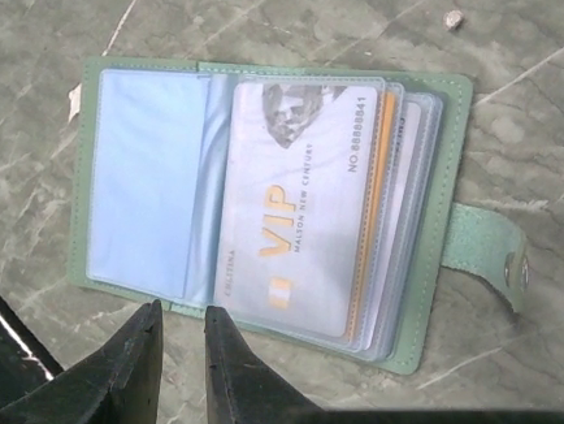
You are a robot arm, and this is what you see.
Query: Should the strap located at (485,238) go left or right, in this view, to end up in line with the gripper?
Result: left
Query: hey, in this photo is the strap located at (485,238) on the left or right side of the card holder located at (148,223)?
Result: right
